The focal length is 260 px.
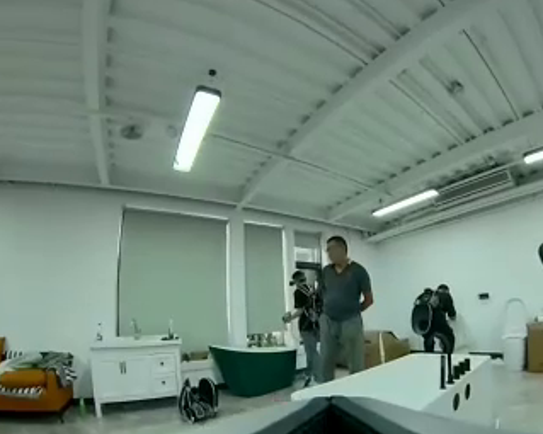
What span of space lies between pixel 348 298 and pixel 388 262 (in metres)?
3.414

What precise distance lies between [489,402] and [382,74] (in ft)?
8.889

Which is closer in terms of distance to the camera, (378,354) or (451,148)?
(451,148)

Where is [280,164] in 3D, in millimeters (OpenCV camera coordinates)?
(93, -624, 3090)

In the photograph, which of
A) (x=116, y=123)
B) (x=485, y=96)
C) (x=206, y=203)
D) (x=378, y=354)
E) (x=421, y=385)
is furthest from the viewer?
(x=206, y=203)

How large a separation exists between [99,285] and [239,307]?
1.977 metres

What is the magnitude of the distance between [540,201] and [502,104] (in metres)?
2.094

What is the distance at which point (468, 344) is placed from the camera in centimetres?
318.7

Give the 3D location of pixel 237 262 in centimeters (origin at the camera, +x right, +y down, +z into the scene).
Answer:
(-54.4, 70.6, 402.3)

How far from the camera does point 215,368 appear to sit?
126.07 inches

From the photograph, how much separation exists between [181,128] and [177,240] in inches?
69.74

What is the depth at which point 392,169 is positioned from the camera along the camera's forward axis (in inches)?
135.07

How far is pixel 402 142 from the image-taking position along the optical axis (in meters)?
2.845

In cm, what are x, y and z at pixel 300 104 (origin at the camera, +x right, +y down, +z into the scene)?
(25.1, -108.7, 246.0)

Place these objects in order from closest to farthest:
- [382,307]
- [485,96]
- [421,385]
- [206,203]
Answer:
[421,385] < [485,96] < [206,203] < [382,307]

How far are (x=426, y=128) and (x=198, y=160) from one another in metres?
2.733

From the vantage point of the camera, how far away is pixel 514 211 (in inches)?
120.87

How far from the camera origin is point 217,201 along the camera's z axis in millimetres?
3955

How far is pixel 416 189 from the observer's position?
3915 millimetres

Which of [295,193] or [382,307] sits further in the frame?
[382,307]

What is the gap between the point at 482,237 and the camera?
3.477 meters

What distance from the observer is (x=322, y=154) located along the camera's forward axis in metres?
3.209
